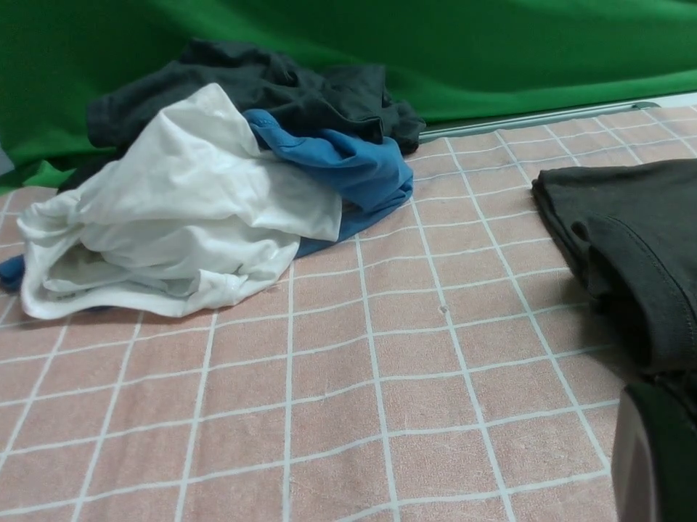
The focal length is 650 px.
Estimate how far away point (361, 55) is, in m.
0.61
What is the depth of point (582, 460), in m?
0.30
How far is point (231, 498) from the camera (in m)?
0.30
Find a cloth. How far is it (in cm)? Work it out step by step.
Location: (167, 240)
Opposite edges: (46, 318), (275, 156)
Size in pixels = sqrt((275 - 46)^2 + (318 - 156)^2) = 281 px
Actual size: about 18.1 cm
Depth = focal length * actual size / size in pixels = 650 * 18.1 / 281 = 41.9 cm
